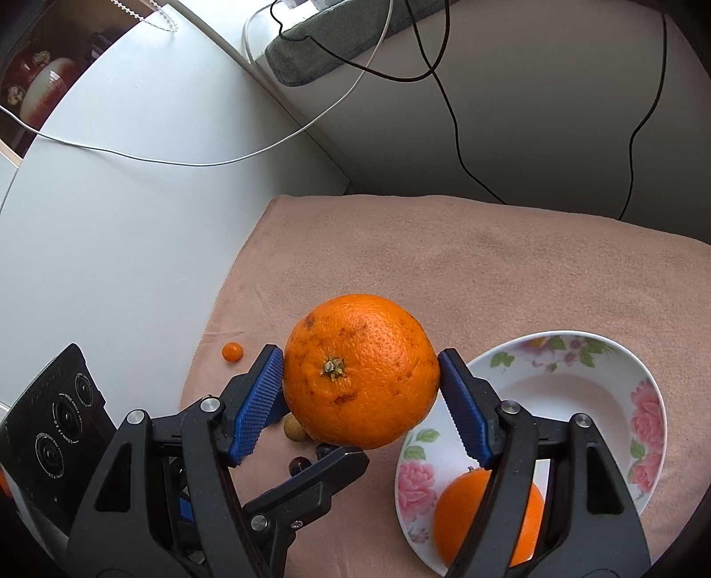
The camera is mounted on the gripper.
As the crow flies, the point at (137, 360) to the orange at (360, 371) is 367 mm.
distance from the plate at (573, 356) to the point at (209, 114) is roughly 478 mm
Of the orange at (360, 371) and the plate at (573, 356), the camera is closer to the orange.
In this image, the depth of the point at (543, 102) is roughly 189 mm.
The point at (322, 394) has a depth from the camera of 94 mm.
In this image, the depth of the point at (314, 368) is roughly 99 mm.
